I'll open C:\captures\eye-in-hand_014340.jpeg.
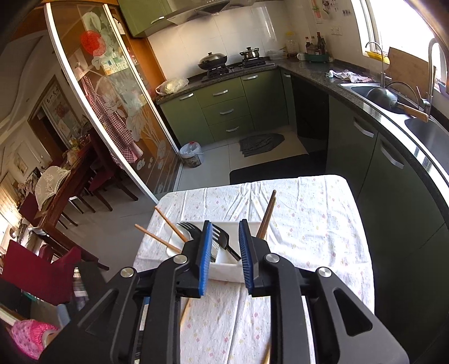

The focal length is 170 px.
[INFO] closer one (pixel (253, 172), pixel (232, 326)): Pixel (232, 326).
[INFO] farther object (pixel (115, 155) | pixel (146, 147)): Pixel (146, 147).
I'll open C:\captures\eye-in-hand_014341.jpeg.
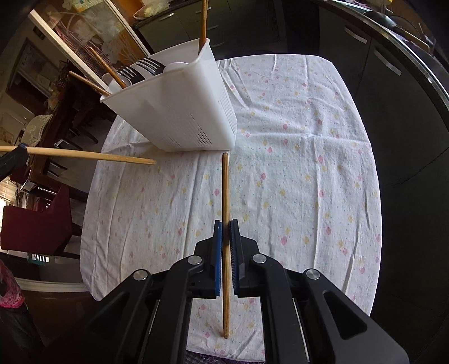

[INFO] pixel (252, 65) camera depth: 12.7in.
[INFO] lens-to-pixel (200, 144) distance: 10.0in.
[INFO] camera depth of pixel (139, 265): 9.6in.
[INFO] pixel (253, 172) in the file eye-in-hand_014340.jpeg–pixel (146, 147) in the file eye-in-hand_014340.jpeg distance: 39.0in.
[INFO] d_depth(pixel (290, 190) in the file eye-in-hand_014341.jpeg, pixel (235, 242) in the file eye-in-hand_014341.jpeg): 4.8in.
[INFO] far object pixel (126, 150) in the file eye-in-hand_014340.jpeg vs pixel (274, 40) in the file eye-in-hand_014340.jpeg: Pixel (274, 40) in the file eye-in-hand_014340.jpeg.
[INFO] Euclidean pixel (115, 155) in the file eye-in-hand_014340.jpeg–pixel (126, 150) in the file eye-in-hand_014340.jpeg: 5.5in.
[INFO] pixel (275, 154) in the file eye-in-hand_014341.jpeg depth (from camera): 9.4in.
